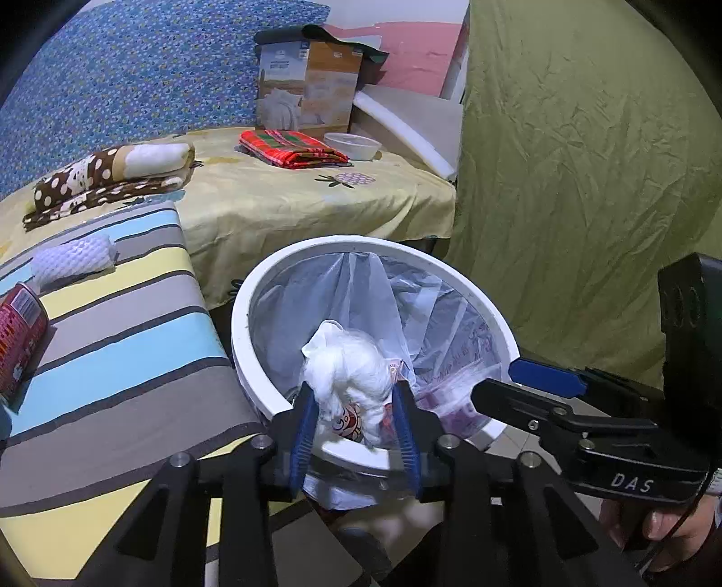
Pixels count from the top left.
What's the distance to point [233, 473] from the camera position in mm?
60
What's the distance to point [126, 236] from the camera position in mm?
224
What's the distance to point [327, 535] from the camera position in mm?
104
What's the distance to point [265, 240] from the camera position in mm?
521
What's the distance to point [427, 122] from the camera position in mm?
871
